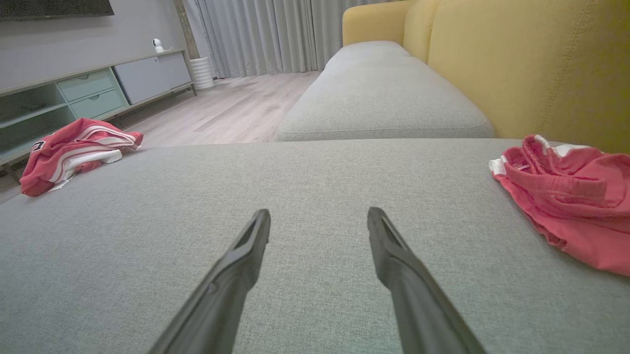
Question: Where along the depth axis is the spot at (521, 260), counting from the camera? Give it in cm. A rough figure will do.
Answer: 20 centimeters

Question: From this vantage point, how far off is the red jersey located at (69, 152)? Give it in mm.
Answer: 453 millimeters

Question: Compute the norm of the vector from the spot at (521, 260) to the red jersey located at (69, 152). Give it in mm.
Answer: 714 millimeters

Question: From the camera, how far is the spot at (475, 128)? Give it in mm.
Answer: 551 millimeters

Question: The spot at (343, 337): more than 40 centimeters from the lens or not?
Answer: no

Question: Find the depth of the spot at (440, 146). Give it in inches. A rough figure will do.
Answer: 15 inches

